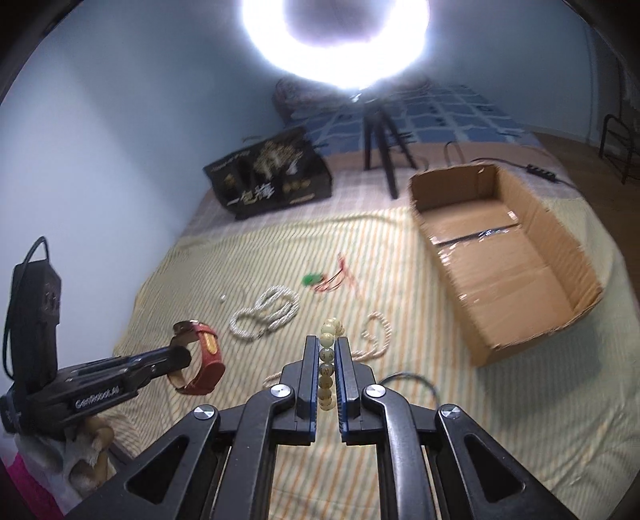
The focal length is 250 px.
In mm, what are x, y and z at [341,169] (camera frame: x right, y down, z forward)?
(43, -246, 522)

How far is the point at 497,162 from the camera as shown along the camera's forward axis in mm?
379

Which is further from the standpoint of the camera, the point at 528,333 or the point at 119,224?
the point at 119,224

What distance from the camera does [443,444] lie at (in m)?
0.056

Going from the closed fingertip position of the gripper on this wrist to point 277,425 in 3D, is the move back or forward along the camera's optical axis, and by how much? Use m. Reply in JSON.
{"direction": "back", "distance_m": 0.062}

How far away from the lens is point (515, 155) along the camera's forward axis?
379mm

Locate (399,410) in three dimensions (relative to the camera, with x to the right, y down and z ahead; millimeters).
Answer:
(25, 43, 68)

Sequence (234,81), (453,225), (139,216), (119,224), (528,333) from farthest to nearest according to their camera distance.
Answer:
(234,81) > (139,216) > (119,224) > (453,225) > (528,333)

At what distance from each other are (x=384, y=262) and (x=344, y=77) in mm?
301

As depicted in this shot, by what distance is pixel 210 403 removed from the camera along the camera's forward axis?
10.59 inches

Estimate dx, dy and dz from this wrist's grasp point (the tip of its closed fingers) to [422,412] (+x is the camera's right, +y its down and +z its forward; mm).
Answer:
(34, 11, -58)

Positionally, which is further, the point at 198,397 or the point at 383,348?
the point at 198,397

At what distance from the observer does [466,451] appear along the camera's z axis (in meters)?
0.046

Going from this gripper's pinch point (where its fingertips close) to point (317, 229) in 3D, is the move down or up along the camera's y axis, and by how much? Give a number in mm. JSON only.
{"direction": "up", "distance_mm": 118}

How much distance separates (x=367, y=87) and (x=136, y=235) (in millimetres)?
589

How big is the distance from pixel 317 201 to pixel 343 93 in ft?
2.690

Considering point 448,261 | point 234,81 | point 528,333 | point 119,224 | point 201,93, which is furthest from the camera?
point 234,81

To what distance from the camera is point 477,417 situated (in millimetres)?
169

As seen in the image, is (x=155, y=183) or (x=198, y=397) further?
(x=155, y=183)

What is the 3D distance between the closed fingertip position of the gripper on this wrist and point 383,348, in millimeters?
139

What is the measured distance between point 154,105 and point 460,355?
85.5cm

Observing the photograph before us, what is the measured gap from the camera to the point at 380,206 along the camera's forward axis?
0.394 metres

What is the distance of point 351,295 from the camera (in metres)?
0.304

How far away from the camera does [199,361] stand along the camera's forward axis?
1.034 feet

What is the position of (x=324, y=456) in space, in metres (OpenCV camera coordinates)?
(0.002, 0.176, 0.196)

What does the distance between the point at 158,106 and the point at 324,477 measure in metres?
0.865

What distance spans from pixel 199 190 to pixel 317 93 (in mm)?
727
